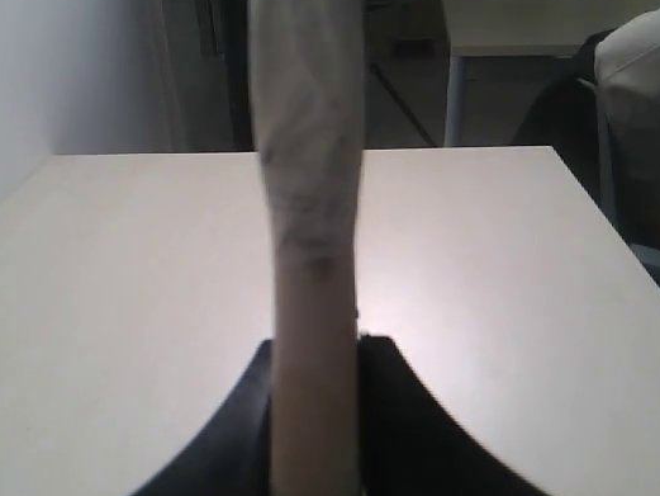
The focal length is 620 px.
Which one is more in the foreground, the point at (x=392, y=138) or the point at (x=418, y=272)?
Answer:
the point at (x=418, y=272)
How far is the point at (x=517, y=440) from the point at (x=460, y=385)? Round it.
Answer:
6cm
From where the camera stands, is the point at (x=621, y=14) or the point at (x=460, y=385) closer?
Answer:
the point at (x=460, y=385)
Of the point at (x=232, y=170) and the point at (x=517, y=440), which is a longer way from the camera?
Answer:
the point at (x=232, y=170)
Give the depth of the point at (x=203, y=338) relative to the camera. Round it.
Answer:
52cm
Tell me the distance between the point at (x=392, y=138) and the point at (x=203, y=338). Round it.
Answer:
197cm
